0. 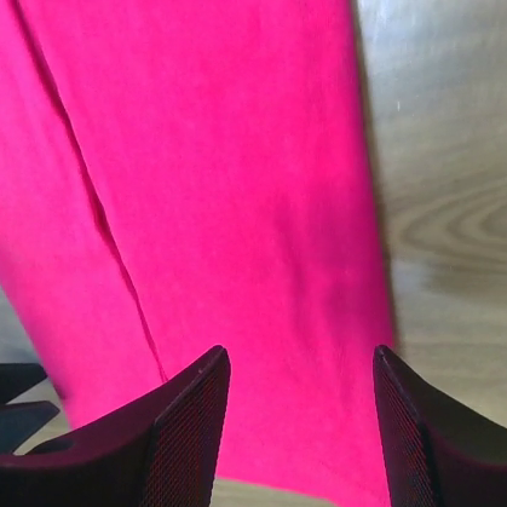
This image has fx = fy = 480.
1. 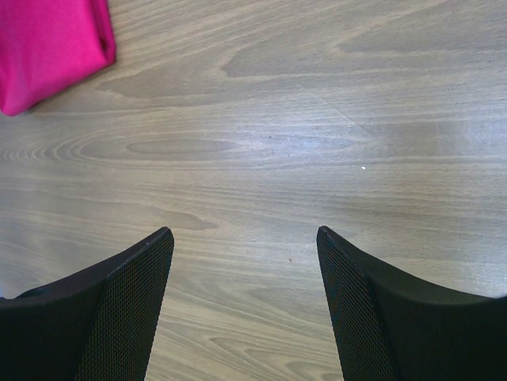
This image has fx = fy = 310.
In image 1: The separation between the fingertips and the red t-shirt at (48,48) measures 16 inches.
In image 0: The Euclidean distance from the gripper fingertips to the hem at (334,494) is 5 inches.
